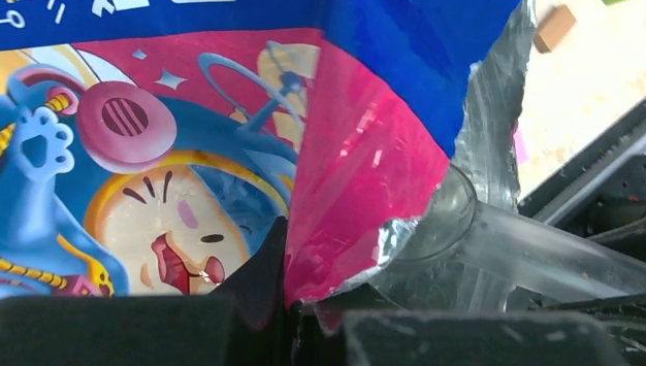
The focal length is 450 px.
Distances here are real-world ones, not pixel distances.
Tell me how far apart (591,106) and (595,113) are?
1.0 centimetres

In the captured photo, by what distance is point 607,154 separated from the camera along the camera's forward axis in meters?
0.537

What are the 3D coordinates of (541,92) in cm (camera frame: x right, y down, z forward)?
(23.5, -9.8, 49.0)

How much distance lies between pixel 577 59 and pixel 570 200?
15.8cm

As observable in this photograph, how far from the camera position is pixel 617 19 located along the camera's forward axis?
1.731 feet

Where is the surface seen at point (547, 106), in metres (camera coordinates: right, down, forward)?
(0.243, -0.084, 0.495)

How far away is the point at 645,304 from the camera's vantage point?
15.8 centimetres

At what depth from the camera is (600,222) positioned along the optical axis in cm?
50.9

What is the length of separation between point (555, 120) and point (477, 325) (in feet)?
1.743

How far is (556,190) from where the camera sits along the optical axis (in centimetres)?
51.4

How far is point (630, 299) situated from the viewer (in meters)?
0.164

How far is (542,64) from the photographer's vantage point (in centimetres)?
48.6

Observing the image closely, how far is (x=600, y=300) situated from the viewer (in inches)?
6.67

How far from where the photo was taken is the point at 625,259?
7.00 inches

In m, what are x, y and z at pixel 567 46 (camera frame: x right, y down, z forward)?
(0.269, -0.151, 0.500)
